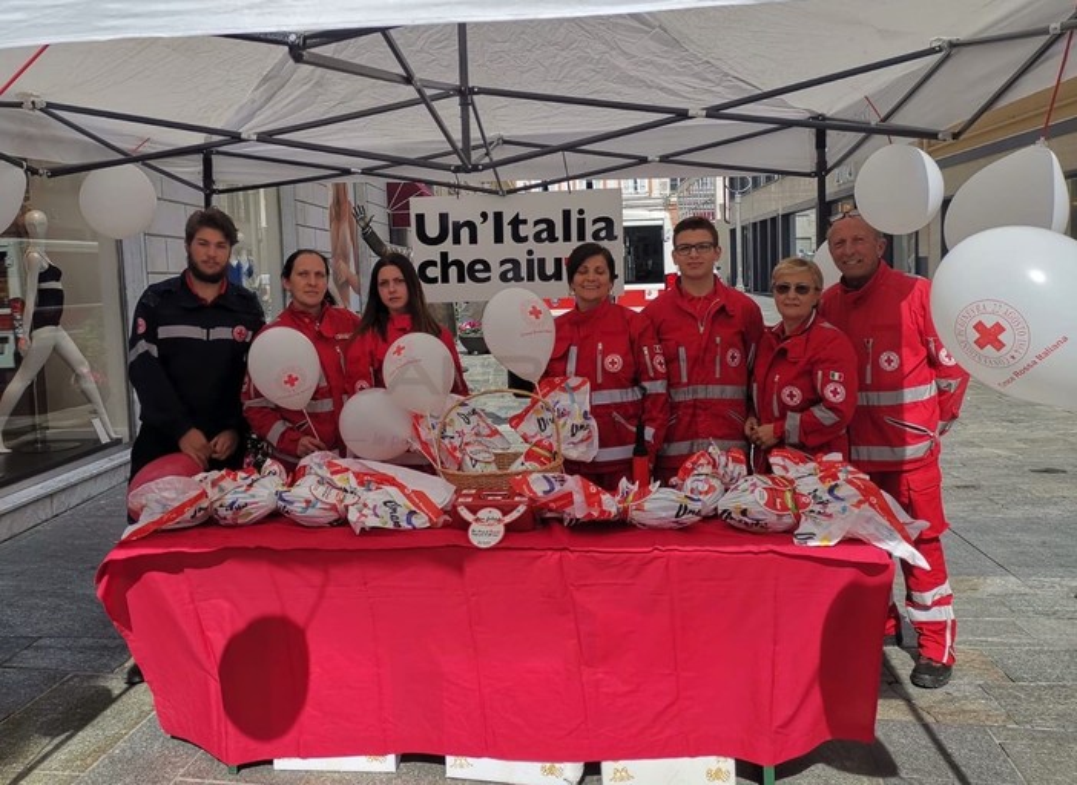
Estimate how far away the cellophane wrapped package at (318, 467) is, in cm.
309.6
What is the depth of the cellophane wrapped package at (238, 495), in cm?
290.8
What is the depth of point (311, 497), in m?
2.873
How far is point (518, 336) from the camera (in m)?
3.592
